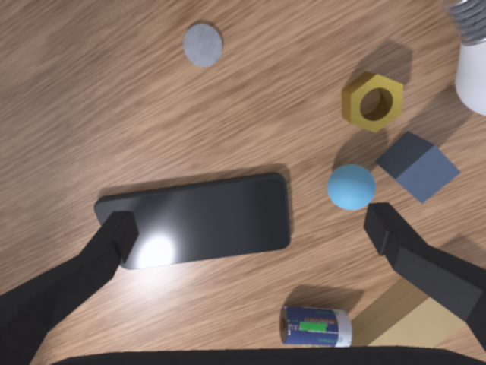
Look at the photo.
Along the gripper's pointing direction, the phone near x=204, y=220 lies ahead of the fingertips by 8.5 centimetres.
The planar move that aligns the end effector with the block near x=404, y=319 is 14.1 centimetres right and 16.1 centimetres down.
The sideways correction needed to align the end effector with the battery near x=314, y=327 is 6.3 centimetres right.
The gap from the gripper tips to the ball near x=351, y=186 is around 10.2 centimetres.
In image space, the end effector points at the coin near x=203, y=45 after moving up.
The cube near x=418, y=166 is positioned to the gripper's right.
